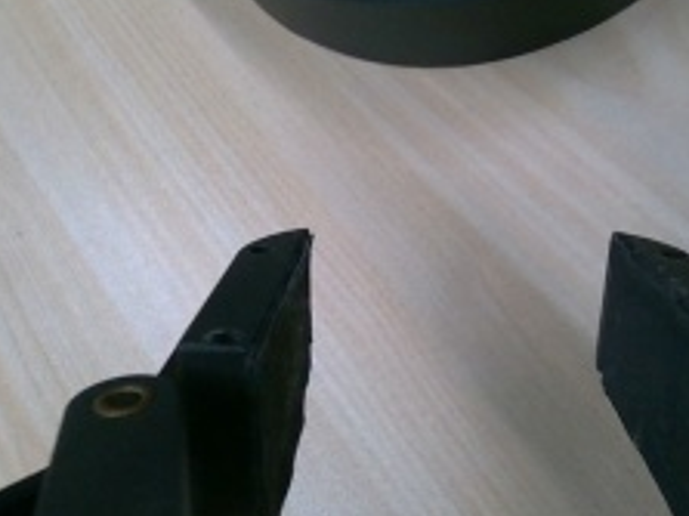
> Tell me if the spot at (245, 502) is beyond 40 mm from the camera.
yep
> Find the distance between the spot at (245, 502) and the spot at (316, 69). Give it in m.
Taking depth into account, the spot at (245, 502) and the spot at (316, 69) are 0.125 m apart.
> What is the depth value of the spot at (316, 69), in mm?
The distance from the camera to the spot at (316, 69) is 174 mm.
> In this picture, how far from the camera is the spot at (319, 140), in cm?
The spot at (319, 140) appears at a camera distance of 17.0 cm.
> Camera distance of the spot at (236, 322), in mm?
The z-distance from the camera to the spot at (236, 322) is 77 mm.
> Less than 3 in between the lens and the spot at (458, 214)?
nope
